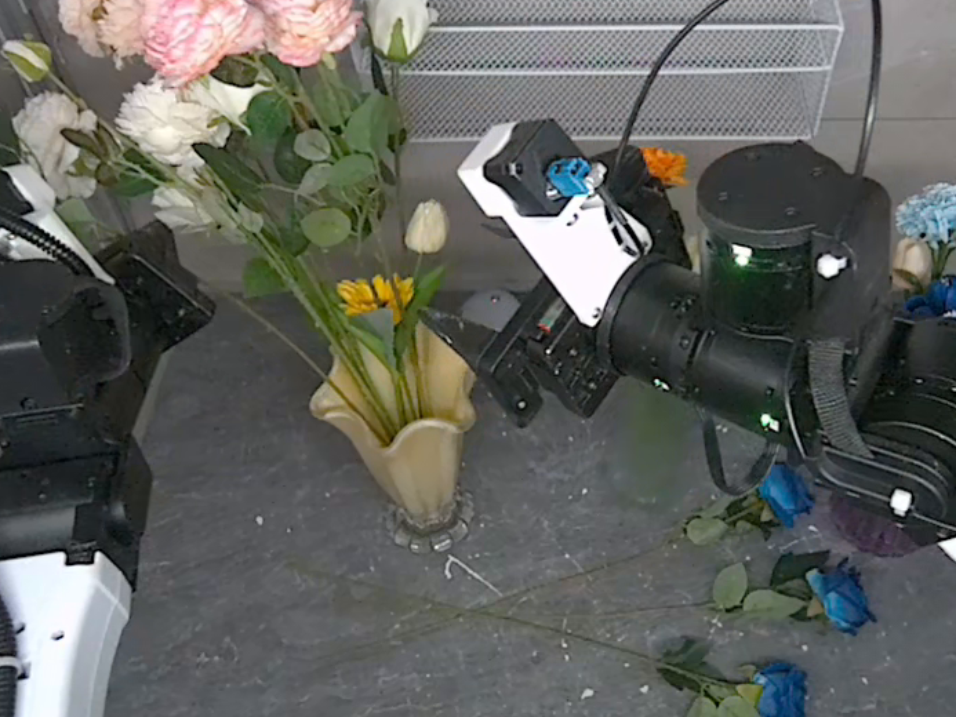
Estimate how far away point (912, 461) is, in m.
0.381
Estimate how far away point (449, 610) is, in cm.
96.4
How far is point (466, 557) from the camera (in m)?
1.000
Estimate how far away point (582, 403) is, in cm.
49.1
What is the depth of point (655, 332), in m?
0.447
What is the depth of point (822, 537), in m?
1.016
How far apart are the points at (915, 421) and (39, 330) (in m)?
0.409
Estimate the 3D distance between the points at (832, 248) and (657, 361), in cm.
11.2
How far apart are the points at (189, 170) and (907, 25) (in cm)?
69.9
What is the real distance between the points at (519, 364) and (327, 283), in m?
0.437
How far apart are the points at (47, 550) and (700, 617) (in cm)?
61.9
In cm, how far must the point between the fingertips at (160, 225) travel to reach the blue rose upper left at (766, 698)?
61.5
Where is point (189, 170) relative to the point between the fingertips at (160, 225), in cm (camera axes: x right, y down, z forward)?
0.0, -4.9, 5.3
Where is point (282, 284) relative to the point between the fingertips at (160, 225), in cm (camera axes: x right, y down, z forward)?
5.5, 3.2, 10.2
